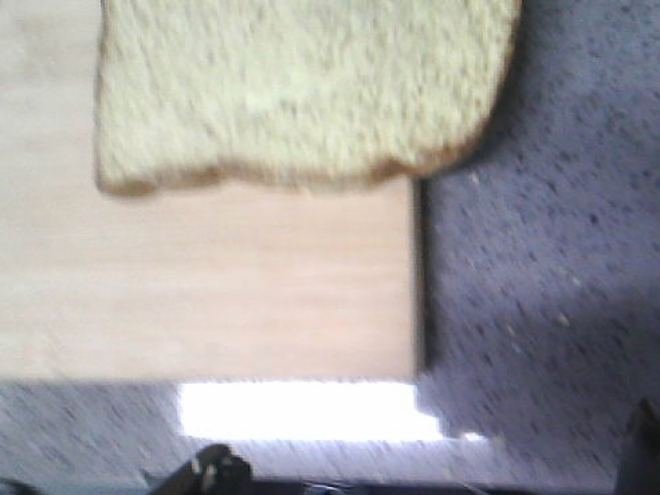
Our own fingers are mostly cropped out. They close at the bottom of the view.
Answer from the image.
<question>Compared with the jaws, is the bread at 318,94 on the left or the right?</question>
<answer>With respect to the fingers, the bread at 318,94 is located on the left.</answer>
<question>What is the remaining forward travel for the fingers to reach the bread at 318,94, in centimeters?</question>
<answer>Counting only the direction the gripper points, the bread at 318,94 is ahead of the jaw tips by 12.5 centimeters.</answer>
